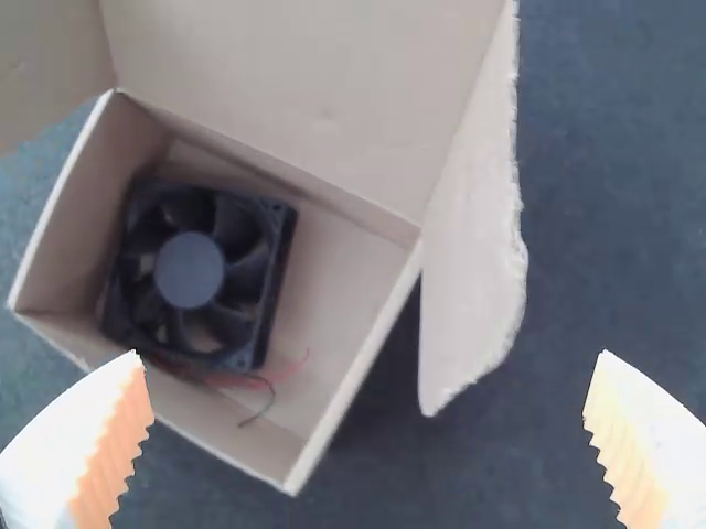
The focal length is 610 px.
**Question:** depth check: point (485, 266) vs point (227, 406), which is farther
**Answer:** Point (227, 406)

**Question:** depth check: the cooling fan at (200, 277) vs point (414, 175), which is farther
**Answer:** The cooling fan at (200, 277)

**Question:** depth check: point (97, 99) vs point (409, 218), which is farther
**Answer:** Point (97, 99)

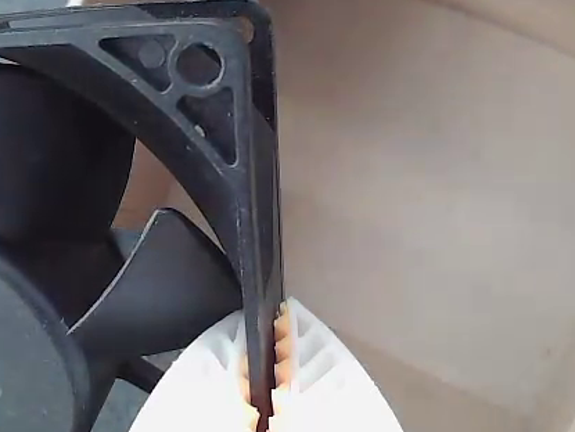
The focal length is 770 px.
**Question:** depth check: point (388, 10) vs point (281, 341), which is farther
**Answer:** Point (388, 10)

